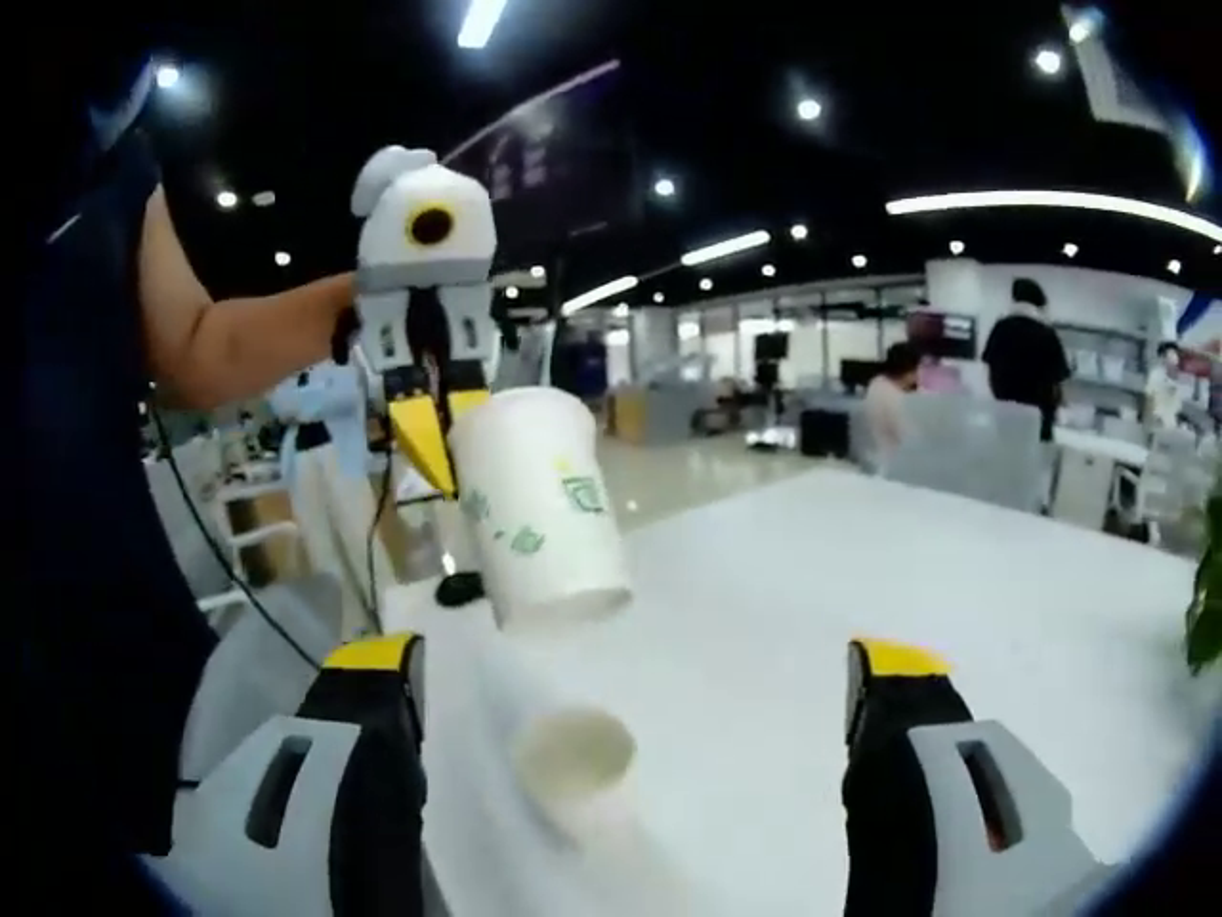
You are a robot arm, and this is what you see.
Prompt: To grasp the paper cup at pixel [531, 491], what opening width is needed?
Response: Probably around 5.4 centimetres.

